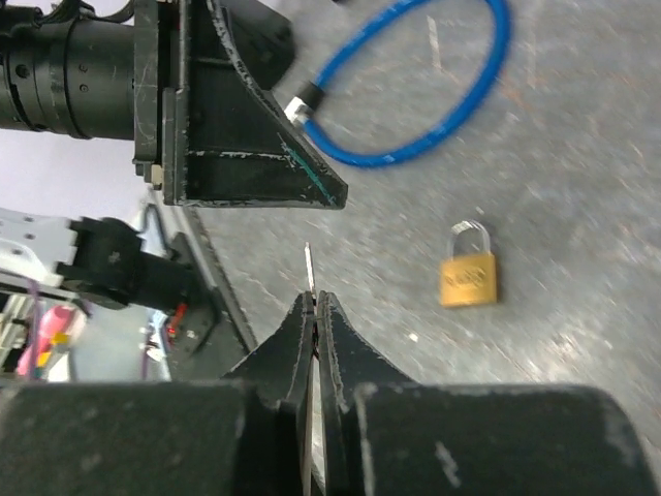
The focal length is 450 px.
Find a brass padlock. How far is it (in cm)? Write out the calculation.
Location: (467, 273)
Edges: (442, 264), (495, 264)
Apparent size = 495 − 442 = 53 px
Real size ≈ 3.6 cm
Depth = focal length × real size ÷ apparent size = 450 × 3.6 ÷ 53 = 30.6 cm
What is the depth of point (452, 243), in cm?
30.7
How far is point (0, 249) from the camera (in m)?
0.42
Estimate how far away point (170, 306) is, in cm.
53.2
